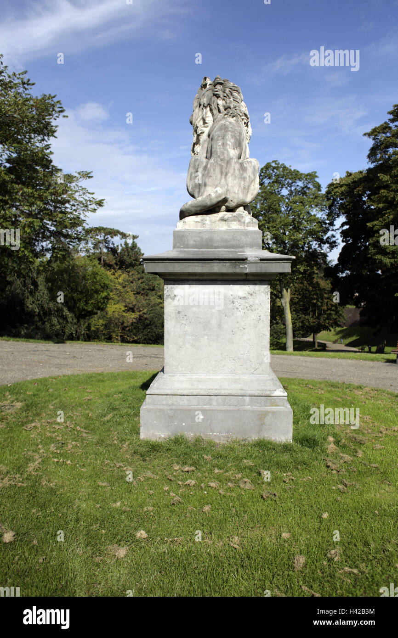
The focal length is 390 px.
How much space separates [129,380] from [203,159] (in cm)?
485

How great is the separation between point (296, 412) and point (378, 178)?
18117 mm

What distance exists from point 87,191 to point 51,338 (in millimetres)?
8925

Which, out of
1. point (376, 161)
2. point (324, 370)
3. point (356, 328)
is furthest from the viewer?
point (356, 328)

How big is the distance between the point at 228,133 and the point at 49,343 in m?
13.6

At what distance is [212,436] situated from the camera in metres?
4.49

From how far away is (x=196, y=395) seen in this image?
4.54 meters

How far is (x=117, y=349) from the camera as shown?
592 inches

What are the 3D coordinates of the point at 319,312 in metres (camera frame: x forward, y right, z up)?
(32.59, 10.04, 0.55)

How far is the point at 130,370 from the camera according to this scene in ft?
33.1

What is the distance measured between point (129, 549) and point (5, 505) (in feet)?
4.03

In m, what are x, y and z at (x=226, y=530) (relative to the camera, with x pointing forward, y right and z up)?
(2.95, 0.21, -1.60)

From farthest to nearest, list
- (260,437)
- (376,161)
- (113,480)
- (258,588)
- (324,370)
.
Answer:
(376,161)
(324,370)
(260,437)
(113,480)
(258,588)

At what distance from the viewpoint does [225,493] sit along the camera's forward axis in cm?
349

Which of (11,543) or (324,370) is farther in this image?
(324,370)

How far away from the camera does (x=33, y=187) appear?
16141 millimetres

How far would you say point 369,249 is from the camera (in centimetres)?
1848

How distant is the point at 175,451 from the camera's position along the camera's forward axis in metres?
4.24

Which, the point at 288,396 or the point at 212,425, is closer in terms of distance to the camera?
the point at 212,425

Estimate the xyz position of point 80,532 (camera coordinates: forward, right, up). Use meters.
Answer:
(2.91, -0.88, -1.59)

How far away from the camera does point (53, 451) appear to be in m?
4.41

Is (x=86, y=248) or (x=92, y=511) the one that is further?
(x=86, y=248)
